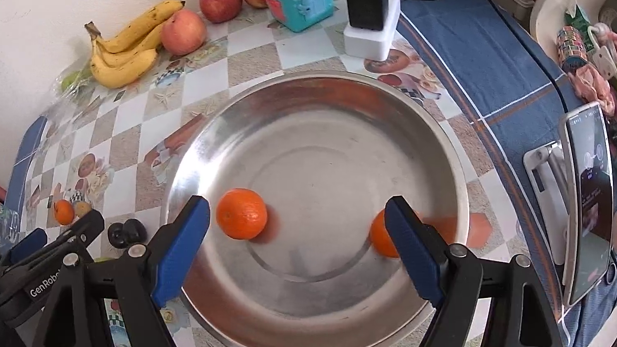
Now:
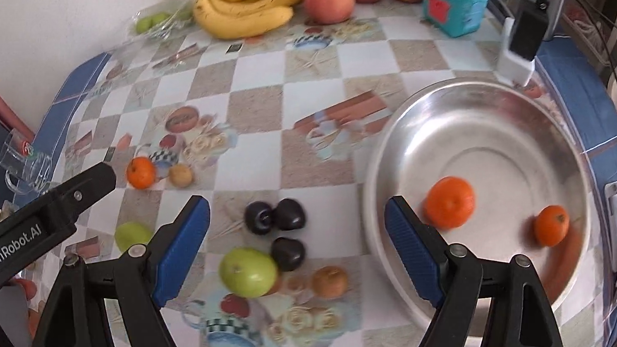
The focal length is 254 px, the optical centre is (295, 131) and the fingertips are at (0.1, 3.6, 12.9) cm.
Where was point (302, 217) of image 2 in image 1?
[141, 232]
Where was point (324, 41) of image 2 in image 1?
[177, 73]
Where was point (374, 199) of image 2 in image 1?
[167, 216]
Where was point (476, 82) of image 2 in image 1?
[286, 79]
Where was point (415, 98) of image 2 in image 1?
[217, 112]
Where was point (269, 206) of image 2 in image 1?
[121, 226]
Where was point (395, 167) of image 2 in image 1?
[200, 185]
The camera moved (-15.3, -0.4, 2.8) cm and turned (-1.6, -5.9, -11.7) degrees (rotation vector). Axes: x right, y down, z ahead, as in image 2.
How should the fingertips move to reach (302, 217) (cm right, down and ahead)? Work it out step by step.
In image 1: (141, 232)
Lens distortion: too large to triangulate
Estimated depth ≈ 18.6 cm
Right of the camera ≈ 0.5 cm
Down from the camera ≈ 6.6 cm
Offset = (right, down, depth) - fingertips = (0.5, 6.6, 18.6) - (0.1, 3.6, 12.9) = (0.4, 3.0, 5.7) cm
Between the fingers? no
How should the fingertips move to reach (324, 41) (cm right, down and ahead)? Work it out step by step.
In image 1: (177, 73)
Lens distortion: too large to triangulate
Estimated depth ≈ 31.7 cm
Right of the camera ≈ 3.8 cm
Down from the camera ≈ -11.8 cm
Offset = (right, down, depth) - fingertips = (3.8, -11.8, 31.7) - (0.1, 3.6, 12.9) = (3.7, -15.4, 18.8) cm
Between the fingers? no
